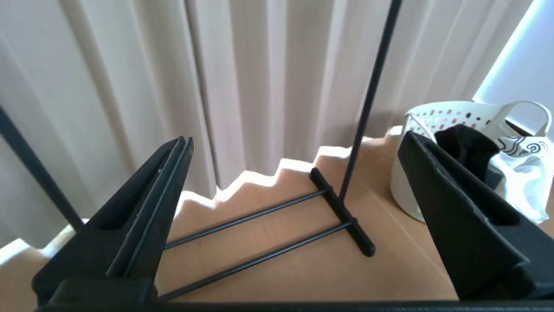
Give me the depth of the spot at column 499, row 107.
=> 1007 millimeters
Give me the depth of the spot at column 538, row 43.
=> 1221 millimeters
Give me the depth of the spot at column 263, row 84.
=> 878 millimeters
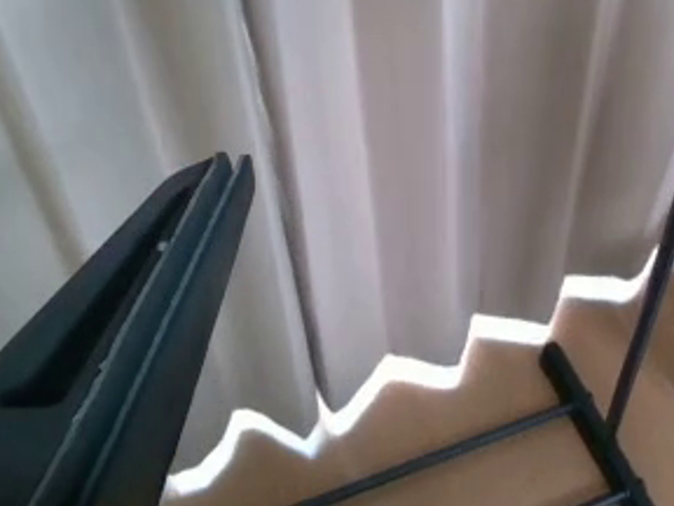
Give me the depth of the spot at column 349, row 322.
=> 1192 millimeters
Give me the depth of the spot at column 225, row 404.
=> 1266 millimeters
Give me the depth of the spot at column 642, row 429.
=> 1239 millimeters
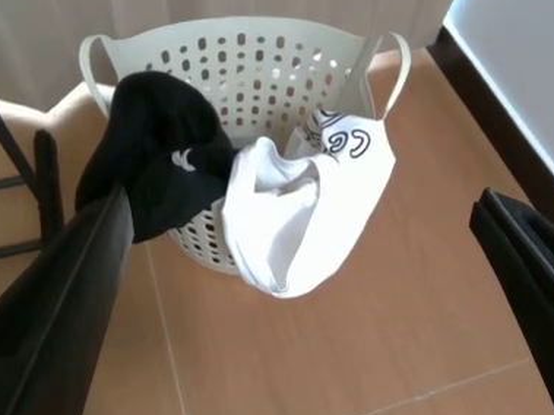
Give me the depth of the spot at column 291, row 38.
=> 863 millimeters
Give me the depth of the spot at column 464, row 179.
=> 1121 millimeters
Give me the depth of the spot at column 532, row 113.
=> 1063 millimeters
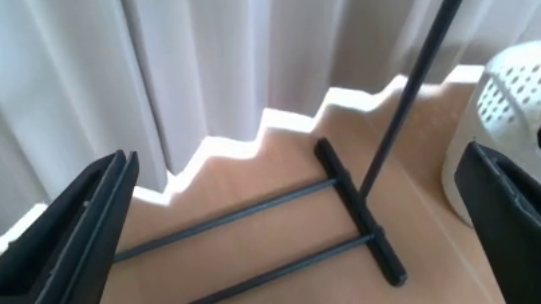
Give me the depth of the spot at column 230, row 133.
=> 1076 millimeters
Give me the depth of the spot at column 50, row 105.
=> 765 millimeters
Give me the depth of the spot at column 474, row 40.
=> 1194 millimeters
